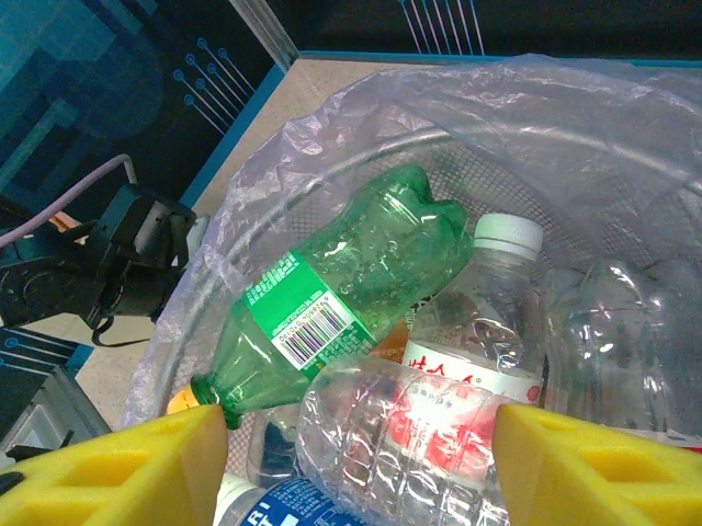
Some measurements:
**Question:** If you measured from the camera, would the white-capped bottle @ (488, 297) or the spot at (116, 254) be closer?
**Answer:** The white-capped bottle @ (488, 297), I think.

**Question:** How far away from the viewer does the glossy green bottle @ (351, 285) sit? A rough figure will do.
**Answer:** The camera is 18 cm from the glossy green bottle @ (351, 285).

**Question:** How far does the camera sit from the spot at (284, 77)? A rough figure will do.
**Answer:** Approximately 82 cm.

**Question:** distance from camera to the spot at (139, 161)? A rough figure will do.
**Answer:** It's 74 cm away.

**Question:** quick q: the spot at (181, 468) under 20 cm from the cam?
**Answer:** Yes

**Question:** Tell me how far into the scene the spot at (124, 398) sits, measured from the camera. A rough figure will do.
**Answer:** It's 63 cm away.

